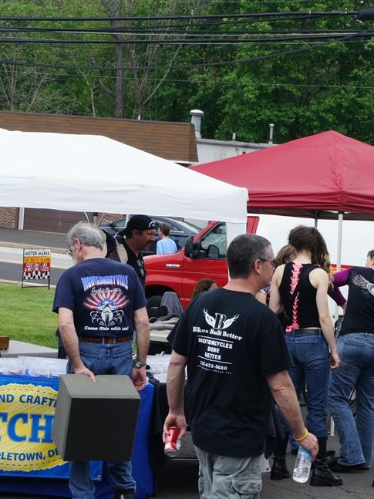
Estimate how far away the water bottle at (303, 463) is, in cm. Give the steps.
Endpoints: (307, 450), (298, 483)
Real size: about 14.0 cm
Apparent size = sqrt((307 - 298)^2 + (483 - 450)^2) = 34 px
Focal length: about 1800 px
Depth = focal length * real size / apparent size = 1800 * 14.0 / 34 = 741.2 cm
